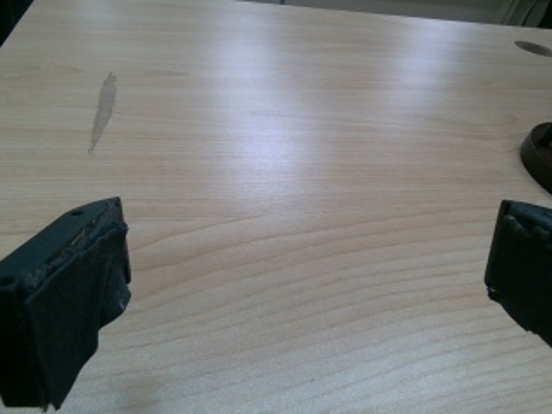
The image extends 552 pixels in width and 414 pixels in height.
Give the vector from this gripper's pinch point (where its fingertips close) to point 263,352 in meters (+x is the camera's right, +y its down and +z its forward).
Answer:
(-0.012, 0.047, 0.014)

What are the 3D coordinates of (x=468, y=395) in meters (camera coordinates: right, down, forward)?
(0.064, 0.063, 0.126)

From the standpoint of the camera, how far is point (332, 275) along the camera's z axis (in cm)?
15.5

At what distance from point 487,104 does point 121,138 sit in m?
0.286

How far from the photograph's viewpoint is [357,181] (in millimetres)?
205

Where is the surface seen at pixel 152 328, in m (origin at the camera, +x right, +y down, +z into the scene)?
(-0.042, 0.041, 0.126)

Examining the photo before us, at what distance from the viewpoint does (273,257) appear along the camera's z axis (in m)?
0.157

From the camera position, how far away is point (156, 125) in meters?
0.217

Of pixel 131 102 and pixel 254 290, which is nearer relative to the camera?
pixel 254 290

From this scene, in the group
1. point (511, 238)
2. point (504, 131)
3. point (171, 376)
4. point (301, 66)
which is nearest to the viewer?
point (511, 238)

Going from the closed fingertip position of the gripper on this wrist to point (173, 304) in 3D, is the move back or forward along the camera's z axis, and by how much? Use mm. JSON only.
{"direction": "forward", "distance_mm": 22}

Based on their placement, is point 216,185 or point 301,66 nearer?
point 216,185

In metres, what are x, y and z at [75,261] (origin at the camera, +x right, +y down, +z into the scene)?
(-0.037, 0.010, 0.068)

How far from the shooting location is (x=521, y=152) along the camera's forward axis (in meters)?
0.252

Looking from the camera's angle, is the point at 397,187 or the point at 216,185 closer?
the point at 216,185

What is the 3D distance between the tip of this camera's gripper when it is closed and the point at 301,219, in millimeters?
65

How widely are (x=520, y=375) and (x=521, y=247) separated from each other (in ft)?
0.269

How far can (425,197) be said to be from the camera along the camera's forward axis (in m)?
0.204

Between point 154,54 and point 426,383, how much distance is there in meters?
0.283

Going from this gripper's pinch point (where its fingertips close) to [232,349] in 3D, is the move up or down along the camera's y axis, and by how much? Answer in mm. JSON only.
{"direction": "down", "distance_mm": 46}

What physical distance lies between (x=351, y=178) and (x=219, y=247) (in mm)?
88

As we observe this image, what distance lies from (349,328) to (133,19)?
333 mm

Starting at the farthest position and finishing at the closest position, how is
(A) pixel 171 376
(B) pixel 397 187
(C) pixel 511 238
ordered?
(B) pixel 397 187, (A) pixel 171 376, (C) pixel 511 238

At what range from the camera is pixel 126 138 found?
204mm

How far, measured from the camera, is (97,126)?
208mm

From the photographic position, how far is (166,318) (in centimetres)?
13.0

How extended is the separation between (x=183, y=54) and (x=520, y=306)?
28.7 cm
